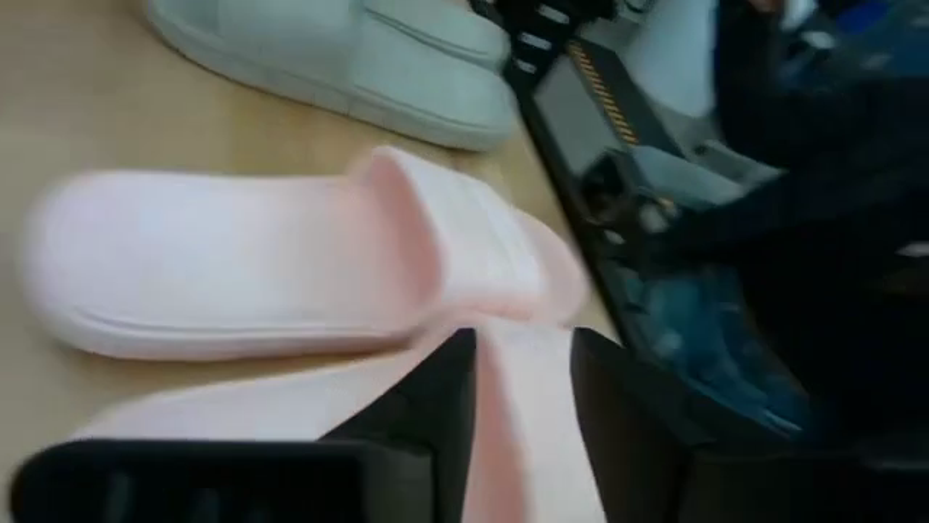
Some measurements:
[INFO] Euclidean distance to the wide strap near [295, 35] from fingertips (centimeters): 24.2
